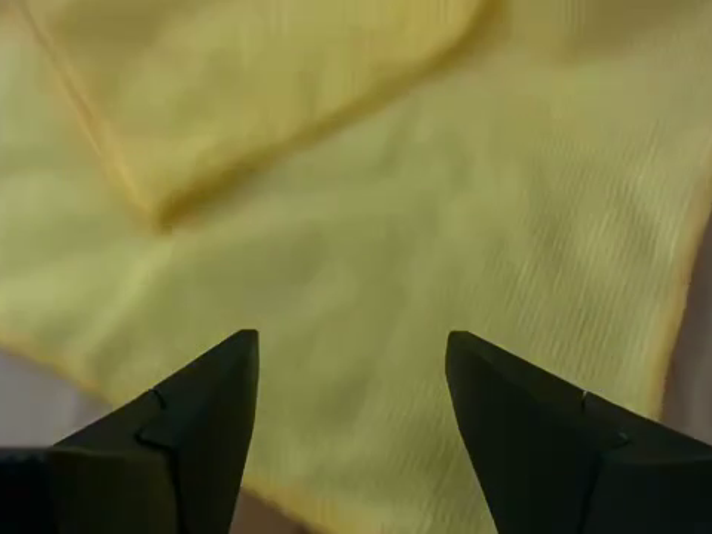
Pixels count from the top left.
Taking depth into account, point column 233, row 444 and point column 205, row 438 are 0.6 inches apart.
The distance from the camera to point column 585, row 472 is 2.5 inches.
Comparing how far point column 493, row 426 and point column 589, row 509 are from the camera, the farther is point column 493, row 426.
The distance of point column 138, row 404 from point column 493, row 426 is about 2.3 inches.
The 3D distance between point column 159, row 506 and point column 589, row 509 comes to 2.1 inches.
The depth of point column 138, row 404 is 2.6 inches.
The image puts point column 233, row 444 at a depth of 3.2 inches.
In this image, the depth of point column 205, row 438 is roughly 2.6 inches.
